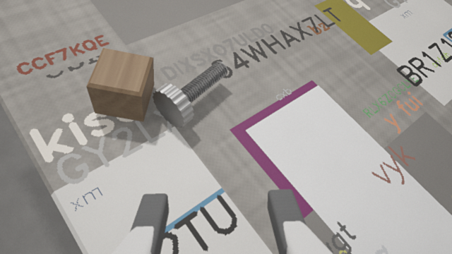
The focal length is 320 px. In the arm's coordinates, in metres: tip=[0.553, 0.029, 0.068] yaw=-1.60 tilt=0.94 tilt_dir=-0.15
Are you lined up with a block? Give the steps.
Block: pixel (121, 85)
Where the gripper would land, going straight down: (202, 234)
Error right in the image ≈ -0.043 m
Error up in the image ≈ 0.065 m
Image right, in the arm's axes = (cos(yaw), sin(yaw)) = (cos(-1.60), sin(-1.60)) = (-0.029, -1.000)
Image up, in the arm's axes = (-sin(yaw), cos(yaw)) = (1.000, -0.029)
Move = error right × image right + error up × image up = -0.043 × (-0.029, -1.000) + 0.065 × (1.000, -0.029) = (0.066, 0.041) m
Target = tip + move = (0.553, 0.029) + (0.066, 0.041) = (0.619, 0.070) m
Distance to move = √(0.066² + 0.041²) = 0.078 m
Lined up (within 0.02 m)? 0.078 ≥ 0.02, so no
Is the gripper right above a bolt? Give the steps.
Bolt: pixel (179, 103)
Where the gripper would land, going straight down: (202, 234)
Error right in the image ≈ -0.015 m
Error up in the image ≈ 0.060 m
Image right, in the arm's axes = (cos(yaw), sin(yaw)) = (cos(-1.60), sin(-1.60)) = (-0.029, -1.000)
Image up, in the arm's axes = (-sin(yaw), cos(yaw)) = (1.000, -0.029)
Move = error right × image right + error up × image up = -0.015 × (-0.029, -1.000) + 0.060 × (1.000, -0.029) = (0.060, 0.013) m
Target = tip + move = (0.553, 0.029) + (0.060, 0.013) = (0.613, 0.042) m
Distance to move = √(0.060² + 0.013²) = 0.061 m
Lined up (within 0.02 m)? 0.061 ≥ 0.02, so no
